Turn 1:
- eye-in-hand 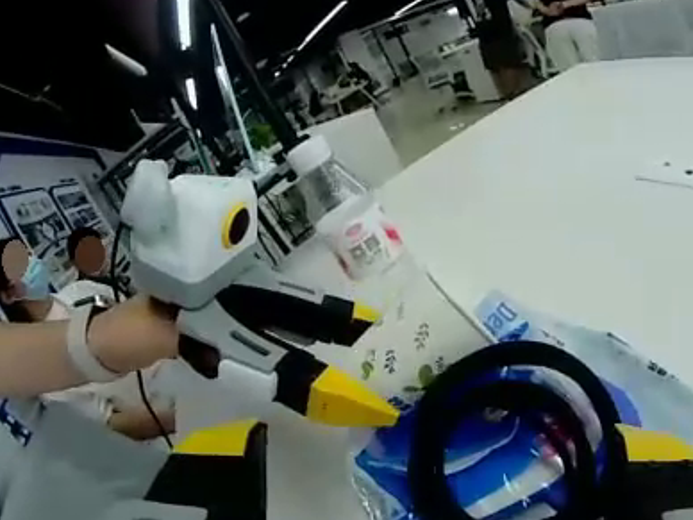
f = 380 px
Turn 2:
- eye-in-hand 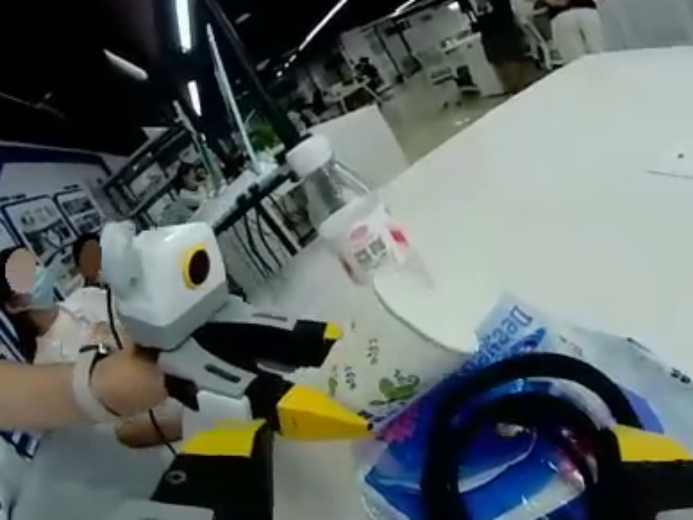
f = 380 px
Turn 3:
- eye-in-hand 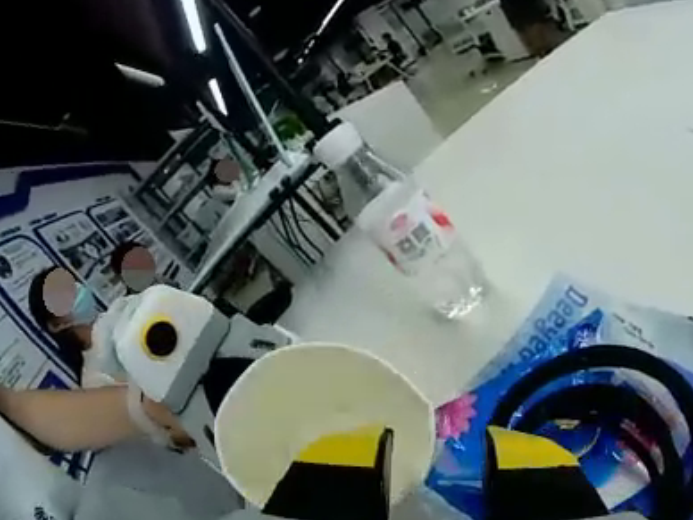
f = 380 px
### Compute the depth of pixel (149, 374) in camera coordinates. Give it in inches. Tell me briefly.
Estimated at 8.2 inches.

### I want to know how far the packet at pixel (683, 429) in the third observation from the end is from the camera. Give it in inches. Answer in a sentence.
That's 4.5 inches.

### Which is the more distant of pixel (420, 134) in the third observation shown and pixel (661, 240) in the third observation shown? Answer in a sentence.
I'd go with pixel (420, 134) in the third observation shown.

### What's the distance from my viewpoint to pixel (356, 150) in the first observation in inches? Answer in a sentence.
Its depth is about 79.9 inches.

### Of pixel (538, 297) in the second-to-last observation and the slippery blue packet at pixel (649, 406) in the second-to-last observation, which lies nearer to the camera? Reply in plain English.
Looks like the slippery blue packet at pixel (649, 406) in the second-to-last observation.

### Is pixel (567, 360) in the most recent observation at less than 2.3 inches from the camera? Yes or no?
No.

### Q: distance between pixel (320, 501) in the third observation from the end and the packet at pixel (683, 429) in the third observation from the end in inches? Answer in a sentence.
I'd say 9.0 inches.

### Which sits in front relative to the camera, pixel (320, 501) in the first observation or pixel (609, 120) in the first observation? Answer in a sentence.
That would be pixel (320, 501) in the first observation.

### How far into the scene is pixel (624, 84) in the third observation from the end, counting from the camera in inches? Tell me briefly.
Roughly 20.5 inches from the viewpoint.

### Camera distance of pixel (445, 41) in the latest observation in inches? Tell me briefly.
About 167.9 inches.

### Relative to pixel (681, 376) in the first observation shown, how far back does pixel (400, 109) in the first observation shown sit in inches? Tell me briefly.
Just about 173.9 inches.

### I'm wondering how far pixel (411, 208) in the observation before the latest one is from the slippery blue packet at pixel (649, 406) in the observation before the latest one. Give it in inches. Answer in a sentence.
It comes to 16.6 inches.

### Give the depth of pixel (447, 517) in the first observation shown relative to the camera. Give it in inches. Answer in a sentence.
That's 5.8 inches.

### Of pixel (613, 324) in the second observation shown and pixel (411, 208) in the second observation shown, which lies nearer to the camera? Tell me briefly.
Pixel (613, 324) in the second observation shown.

